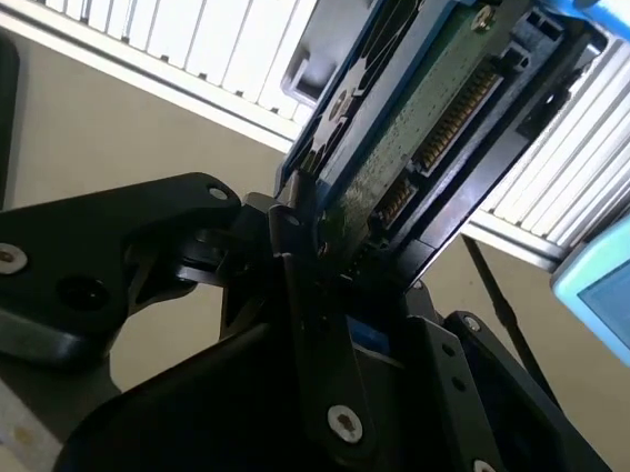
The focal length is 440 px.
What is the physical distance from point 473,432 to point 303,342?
0.034m

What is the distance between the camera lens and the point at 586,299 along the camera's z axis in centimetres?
53.2

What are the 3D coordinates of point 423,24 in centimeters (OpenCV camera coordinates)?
(2.8, -5.4, 11.1)

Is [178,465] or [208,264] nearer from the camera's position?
[178,465]

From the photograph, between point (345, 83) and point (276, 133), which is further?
point (276, 133)

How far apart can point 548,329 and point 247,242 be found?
1.825 metres

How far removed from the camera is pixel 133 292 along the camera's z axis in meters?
0.092

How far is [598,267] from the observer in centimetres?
50.6

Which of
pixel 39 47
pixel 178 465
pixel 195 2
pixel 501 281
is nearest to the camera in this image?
pixel 178 465

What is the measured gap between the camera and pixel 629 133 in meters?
0.460

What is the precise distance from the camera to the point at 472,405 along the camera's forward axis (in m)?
0.085

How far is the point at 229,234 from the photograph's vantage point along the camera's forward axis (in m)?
0.109

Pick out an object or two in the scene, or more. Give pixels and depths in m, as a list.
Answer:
- disk (429, 113): 0.104 m

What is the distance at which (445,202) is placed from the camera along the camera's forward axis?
10.5 cm

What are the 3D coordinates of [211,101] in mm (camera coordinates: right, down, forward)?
(-110, -144, 469)

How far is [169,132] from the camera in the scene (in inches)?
52.09

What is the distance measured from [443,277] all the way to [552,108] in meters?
1.522

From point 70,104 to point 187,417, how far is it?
4.872ft
